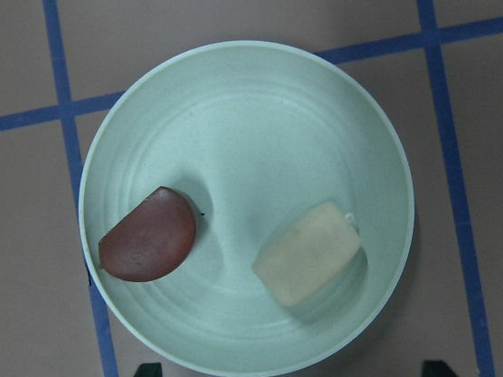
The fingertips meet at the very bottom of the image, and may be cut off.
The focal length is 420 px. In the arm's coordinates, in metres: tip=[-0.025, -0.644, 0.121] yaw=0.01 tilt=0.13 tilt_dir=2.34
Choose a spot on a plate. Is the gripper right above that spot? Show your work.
Plate: pixel (256, 128)
Going straight down, the gripper lands at: (290, 308)
Gap right in the picture ≈ -0.021 m
Gap up in the picture ≈ 0.114 m
Picture right, in the arm's axes = (cos(yaw), sin(yaw)) = (cos(0.01), sin(0.01)) = (1.000, 0.010)
Picture up, in the arm's axes = (-sin(yaw), cos(yaw)) = (-0.010, 1.000)
Move = gap right × picture right + gap up × picture up = -0.021 × (1.000, 0.010) + 0.114 × (-0.010, 1.000) = (-0.022, 0.114) m
Goal = tip + move = (-0.025, -0.644) + (-0.022, 0.114) = (-0.047, -0.530) m
Distance to move = √((-0.022)² + 0.114²) = 0.116 m
Lined up (within 0.02 m)? 0.116 ≥ 0.02, so no
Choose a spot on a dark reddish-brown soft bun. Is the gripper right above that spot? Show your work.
Dark reddish-brown soft bun: pixel (151, 241)
Going straight down, the gripper lands at: (290, 308)
Gap right in the picture ≈ -0.079 m
Gap up in the picture ≈ 0.045 m
Picture right, in the arm's axes = (cos(yaw), sin(yaw)) = (cos(0.01), sin(0.01)) = (1.000, 0.010)
Picture up, in the arm's axes = (-sin(yaw), cos(yaw)) = (-0.010, 1.000)
Move = gap right × picture right + gap up × picture up = -0.079 × (1.000, 0.010) + 0.045 × (-0.010, 1.000) = (-0.079, 0.044) m
Goal = tip + move = (-0.025, -0.644) + (-0.079, 0.044) = (-0.104, -0.600) m
Distance to move = √((-0.079)² + 0.044²) = 0.090 m
Lined up (within 0.02 m)? 0.090 ≥ 0.02, so no
